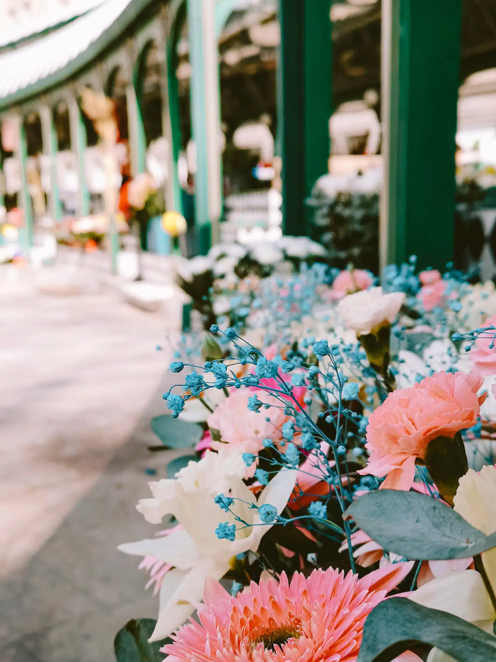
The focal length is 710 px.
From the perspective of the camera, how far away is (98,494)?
3007mm

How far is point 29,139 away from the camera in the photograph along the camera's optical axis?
20.5m

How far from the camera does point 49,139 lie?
13994 millimetres

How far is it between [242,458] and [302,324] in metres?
1.25

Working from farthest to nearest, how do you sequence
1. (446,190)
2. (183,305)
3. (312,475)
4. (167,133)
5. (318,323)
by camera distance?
(167,133) > (183,305) > (446,190) > (318,323) > (312,475)

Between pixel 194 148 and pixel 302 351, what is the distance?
588cm

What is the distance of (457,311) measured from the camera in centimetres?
150

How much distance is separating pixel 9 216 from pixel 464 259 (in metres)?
14.9

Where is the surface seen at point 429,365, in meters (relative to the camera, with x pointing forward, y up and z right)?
(1.26, -0.06, 0.32)

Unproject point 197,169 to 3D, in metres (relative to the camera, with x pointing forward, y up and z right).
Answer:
(6.91, 1.56, -0.49)

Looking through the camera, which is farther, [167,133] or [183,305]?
[167,133]

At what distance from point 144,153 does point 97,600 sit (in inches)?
359

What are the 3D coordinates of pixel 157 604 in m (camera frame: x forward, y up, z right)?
(2.10, -0.83, -0.27)

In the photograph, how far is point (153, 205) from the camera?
32.4 ft

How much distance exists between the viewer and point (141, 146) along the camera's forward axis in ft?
34.7

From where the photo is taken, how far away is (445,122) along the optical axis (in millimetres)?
2583

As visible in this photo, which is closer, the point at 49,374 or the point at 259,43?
the point at 49,374

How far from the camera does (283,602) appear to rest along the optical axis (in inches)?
25.2

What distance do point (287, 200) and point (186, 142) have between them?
12.2 m

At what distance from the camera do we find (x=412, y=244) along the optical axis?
8.79 ft

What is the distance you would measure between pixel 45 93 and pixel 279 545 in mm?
15075

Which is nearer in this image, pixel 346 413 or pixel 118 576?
pixel 346 413

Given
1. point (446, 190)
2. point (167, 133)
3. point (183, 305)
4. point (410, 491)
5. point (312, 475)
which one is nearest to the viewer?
point (410, 491)
